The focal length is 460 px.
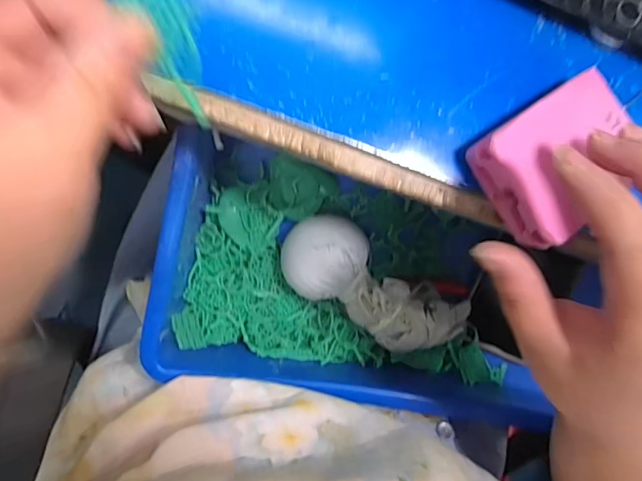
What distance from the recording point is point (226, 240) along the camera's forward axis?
0.36 m

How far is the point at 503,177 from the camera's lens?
21.2 centimetres

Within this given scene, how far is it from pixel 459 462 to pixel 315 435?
0.09 meters

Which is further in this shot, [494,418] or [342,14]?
[494,418]

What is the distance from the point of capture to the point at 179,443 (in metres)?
0.28

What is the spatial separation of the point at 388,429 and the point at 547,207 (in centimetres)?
16.5

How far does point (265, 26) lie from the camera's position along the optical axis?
0.21m

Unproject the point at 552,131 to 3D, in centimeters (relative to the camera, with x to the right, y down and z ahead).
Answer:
(10.7, -5.1, 21.4)

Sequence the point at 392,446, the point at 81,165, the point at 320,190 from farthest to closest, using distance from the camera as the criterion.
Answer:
the point at 320,190 > the point at 392,446 > the point at 81,165

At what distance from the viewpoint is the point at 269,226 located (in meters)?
0.36

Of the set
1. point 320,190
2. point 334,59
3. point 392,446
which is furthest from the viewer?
point 320,190

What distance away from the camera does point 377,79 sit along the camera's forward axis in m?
0.22

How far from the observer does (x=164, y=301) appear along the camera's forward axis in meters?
0.31

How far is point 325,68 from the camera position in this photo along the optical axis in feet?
0.72

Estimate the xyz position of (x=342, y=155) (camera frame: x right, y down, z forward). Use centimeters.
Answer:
(1.0, -4.2, 22.6)

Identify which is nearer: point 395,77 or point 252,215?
point 395,77

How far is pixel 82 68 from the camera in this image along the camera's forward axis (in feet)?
0.42

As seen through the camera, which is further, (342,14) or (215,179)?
(215,179)

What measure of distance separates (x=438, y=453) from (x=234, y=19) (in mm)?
251

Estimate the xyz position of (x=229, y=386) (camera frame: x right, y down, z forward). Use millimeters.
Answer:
(-63, 100, 314)

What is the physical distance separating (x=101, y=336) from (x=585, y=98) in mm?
411

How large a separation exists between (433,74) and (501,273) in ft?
0.34

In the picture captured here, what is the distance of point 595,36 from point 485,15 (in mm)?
57
